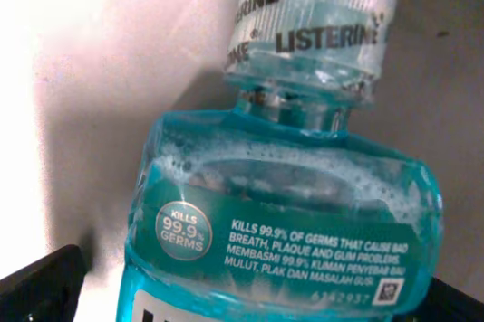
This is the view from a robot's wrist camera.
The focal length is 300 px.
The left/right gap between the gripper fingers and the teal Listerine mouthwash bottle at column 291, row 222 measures 0.015 metres right.
